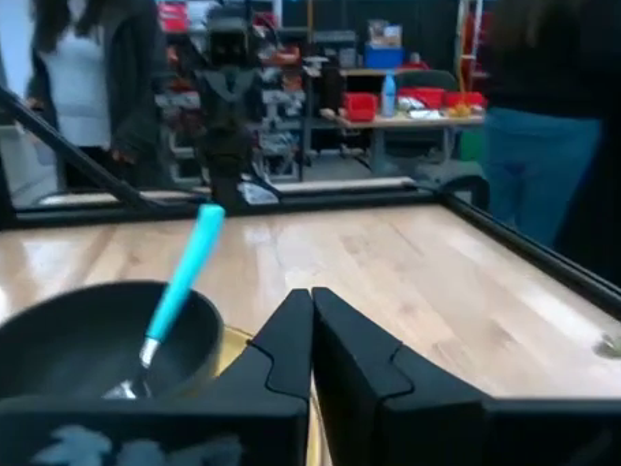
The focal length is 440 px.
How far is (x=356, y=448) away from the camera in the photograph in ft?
0.229

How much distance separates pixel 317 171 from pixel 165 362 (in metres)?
3.252

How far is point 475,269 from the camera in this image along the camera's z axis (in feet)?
1.791

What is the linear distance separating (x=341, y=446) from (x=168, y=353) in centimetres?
26.8

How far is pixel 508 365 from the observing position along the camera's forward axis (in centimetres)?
38.3

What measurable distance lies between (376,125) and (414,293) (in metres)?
1.958

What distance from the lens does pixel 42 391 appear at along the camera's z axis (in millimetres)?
273

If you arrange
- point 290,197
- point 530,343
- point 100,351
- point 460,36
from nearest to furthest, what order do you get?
point 100,351 → point 530,343 → point 290,197 → point 460,36

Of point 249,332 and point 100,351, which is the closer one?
point 100,351

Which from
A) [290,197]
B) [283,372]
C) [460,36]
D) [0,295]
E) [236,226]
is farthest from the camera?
[460,36]

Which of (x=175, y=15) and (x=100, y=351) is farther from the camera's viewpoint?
(x=175, y=15)

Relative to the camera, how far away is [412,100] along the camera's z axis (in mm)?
2536

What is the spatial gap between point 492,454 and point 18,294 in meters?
0.554

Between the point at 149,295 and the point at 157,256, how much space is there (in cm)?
25.4

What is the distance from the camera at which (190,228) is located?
0.663 metres

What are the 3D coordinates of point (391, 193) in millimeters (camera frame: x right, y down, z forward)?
(136, -68, 779)

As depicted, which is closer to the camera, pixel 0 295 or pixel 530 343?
pixel 530 343

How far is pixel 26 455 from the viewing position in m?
0.034

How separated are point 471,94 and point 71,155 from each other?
2365mm

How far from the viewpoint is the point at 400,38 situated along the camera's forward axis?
151.56 inches

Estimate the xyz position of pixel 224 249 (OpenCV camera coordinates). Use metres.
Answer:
(-0.118, 0.022, 0.593)

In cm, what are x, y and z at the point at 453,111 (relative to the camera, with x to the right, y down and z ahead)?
(77.1, -66.2, 248.1)

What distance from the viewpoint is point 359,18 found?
383.7 cm
